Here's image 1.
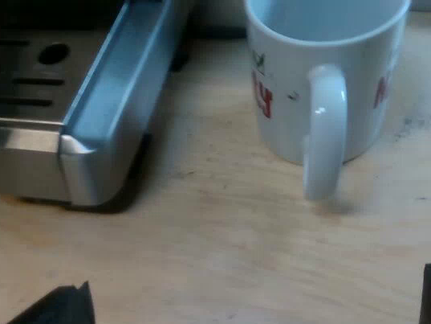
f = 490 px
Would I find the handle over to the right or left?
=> right
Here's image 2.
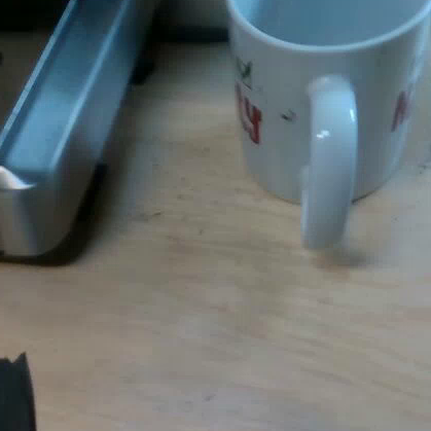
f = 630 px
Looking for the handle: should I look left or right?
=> right
